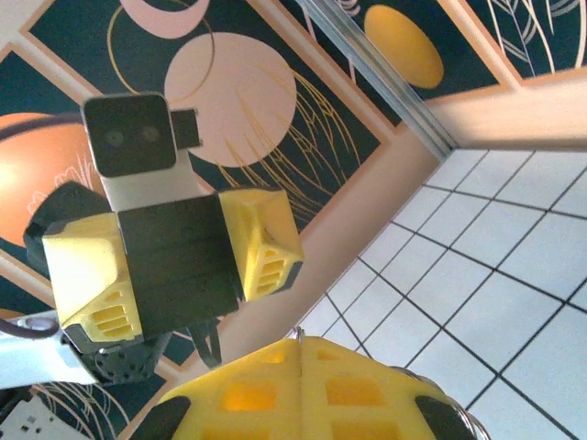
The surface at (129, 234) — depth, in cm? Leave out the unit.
18.4

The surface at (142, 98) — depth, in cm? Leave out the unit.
19.0

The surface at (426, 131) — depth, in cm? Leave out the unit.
76.4

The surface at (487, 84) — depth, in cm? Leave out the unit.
54.9

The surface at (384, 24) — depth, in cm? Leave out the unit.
61.6

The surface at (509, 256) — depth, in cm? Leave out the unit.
45.7

